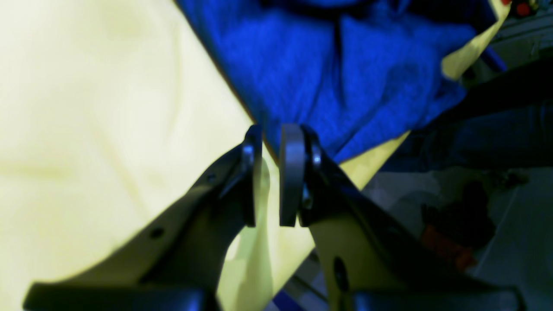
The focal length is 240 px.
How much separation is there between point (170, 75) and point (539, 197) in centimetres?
240.0

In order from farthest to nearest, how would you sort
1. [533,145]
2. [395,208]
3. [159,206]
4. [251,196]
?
[395,208], [533,145], [159,206], [251,196]

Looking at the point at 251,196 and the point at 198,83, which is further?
the point at 198,83

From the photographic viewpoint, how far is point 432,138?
739 millimetres

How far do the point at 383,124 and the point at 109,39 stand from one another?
0.182 m

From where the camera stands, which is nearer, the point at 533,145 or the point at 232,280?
the point at 232,280

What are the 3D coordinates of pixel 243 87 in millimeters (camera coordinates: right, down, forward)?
(-25, -47, 155)

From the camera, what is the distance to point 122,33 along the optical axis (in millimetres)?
128

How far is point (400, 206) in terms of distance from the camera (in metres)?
1.431

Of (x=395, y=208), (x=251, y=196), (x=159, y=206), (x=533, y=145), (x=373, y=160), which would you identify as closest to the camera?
(x=251, y=196)

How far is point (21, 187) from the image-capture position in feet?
0.354

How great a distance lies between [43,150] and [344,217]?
142 millimetres

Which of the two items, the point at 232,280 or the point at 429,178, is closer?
the point at 232,280

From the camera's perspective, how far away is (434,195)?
62.15 inches

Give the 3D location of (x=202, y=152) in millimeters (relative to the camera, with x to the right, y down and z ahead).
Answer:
(-49, -4, 147)

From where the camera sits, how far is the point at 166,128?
0.138 meters

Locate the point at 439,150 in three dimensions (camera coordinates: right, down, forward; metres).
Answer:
(0.488, -0.023, 0.722)

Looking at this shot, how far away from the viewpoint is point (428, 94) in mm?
179

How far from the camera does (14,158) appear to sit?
0.107m

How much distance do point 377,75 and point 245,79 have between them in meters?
0.092

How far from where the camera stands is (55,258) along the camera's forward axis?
0.368ft

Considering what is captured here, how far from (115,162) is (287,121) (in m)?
0.104

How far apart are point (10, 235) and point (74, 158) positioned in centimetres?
4.3
